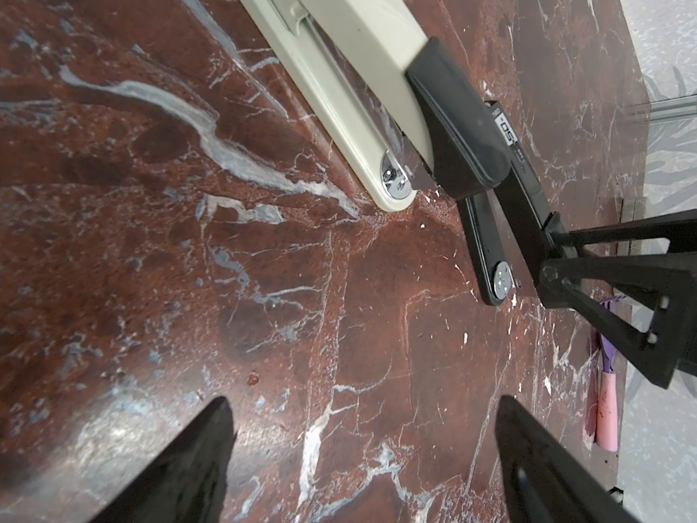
I'd like to know the vertical offset, gripper frame, from my fingers' line to the beige stapler near x=330, y=23. Answer: Up: 9.2 cm
Report the distance the beige stapler near x=330, y=23 lies ahead of the fingertips along the gripper's heading. Answer: 8.2 cm
Quick one: lateral offset from the jaws to the beige stapler near x=330, y=23? Answer: Left: 1.0 cm
